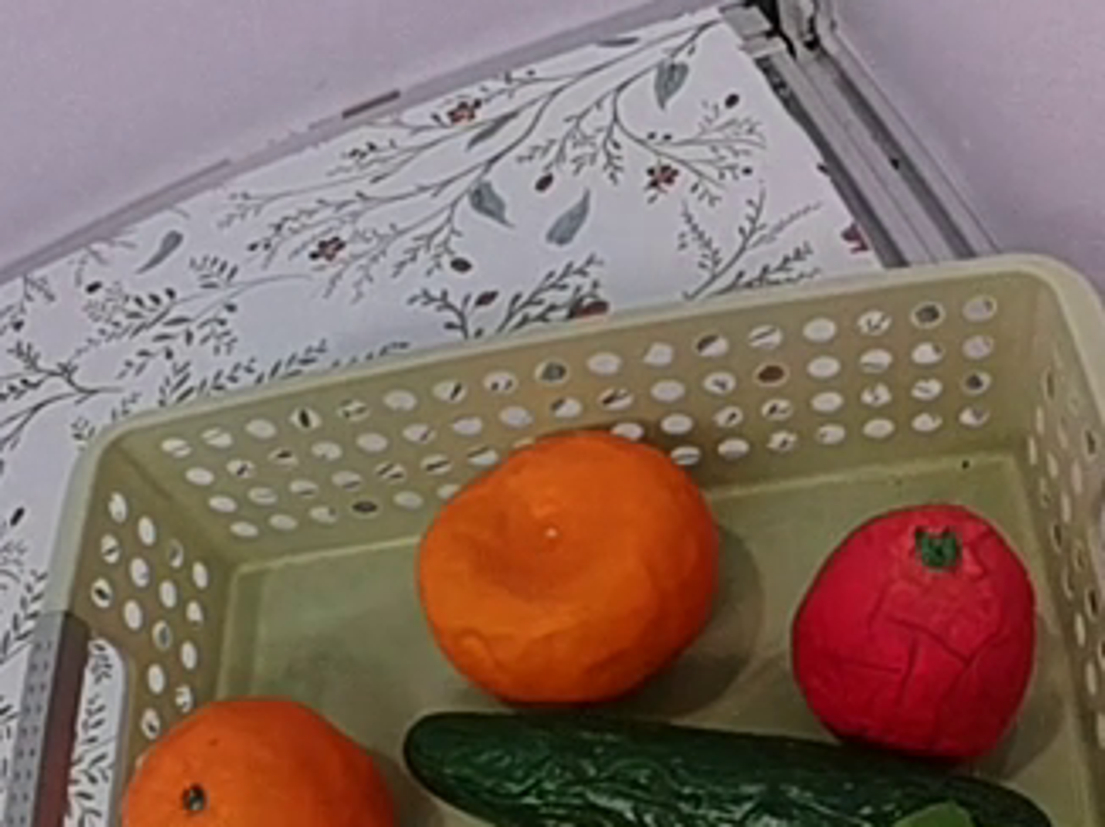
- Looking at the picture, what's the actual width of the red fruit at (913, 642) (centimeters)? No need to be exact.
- 6 centimeters
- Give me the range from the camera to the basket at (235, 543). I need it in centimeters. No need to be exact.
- 38 centimeters
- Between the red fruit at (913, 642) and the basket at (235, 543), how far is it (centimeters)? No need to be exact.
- 23 centimeters
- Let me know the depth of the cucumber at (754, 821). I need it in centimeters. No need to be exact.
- 27 centimeters
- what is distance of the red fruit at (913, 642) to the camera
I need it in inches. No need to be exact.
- 10 inches
